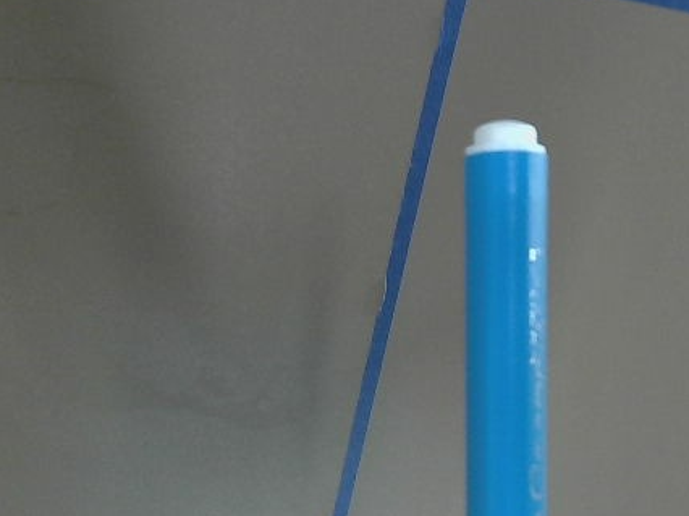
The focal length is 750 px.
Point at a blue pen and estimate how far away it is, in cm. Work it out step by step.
Location: (505, 157)
Endpoints: (468, 386), (545, 386)
Span in the image = 545 - 468 = 77 px
Real span ~ 1.5 cm
Distance = focal length * real span / span in the image = 750 * 1.5 / 77 = 14.6 cm
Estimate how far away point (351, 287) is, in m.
0.427
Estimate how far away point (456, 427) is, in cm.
49.7
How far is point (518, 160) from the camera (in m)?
0.140
